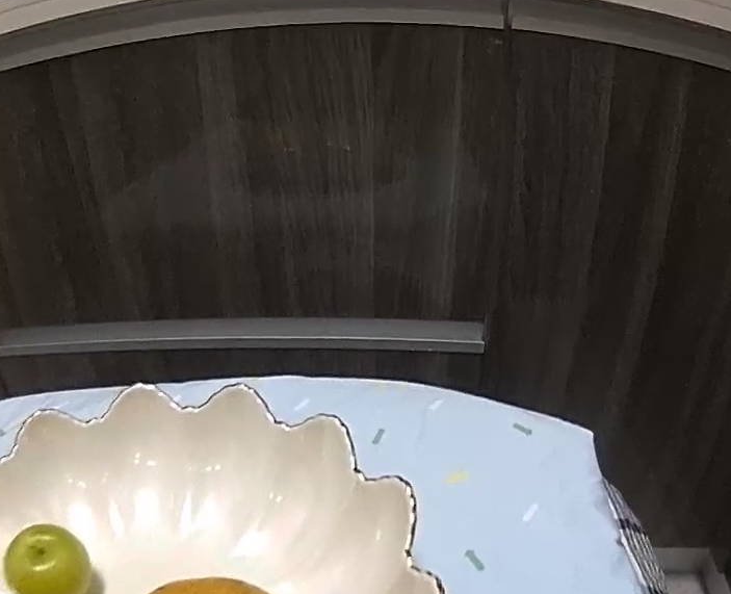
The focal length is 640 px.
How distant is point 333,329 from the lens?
2.226ft

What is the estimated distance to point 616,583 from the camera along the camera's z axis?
11.74 inches

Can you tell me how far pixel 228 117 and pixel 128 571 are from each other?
422mm

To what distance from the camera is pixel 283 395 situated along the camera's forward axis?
46.5cm

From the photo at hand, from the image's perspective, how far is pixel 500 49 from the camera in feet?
1.804

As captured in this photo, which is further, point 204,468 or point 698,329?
point 698,329

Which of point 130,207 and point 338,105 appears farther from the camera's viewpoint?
point 130,207

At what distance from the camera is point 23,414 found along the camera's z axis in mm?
448

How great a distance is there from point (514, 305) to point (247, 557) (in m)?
0.428

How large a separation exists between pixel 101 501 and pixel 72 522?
2.1cm

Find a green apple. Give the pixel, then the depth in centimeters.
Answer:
(46, 568), 26.5 centimeters

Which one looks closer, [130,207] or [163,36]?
[163,36]

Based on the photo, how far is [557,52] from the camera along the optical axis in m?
0.545

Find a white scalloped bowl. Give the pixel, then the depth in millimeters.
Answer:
(205, 472), 343 millimeters

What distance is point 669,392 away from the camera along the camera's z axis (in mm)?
697

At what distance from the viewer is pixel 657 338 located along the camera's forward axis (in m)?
0.667

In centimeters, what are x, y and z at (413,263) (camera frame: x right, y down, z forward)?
(4.8, -3.4, 64.9)

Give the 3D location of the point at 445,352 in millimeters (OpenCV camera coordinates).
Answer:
(86, 58, 688)

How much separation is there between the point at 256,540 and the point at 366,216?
1.231 ft
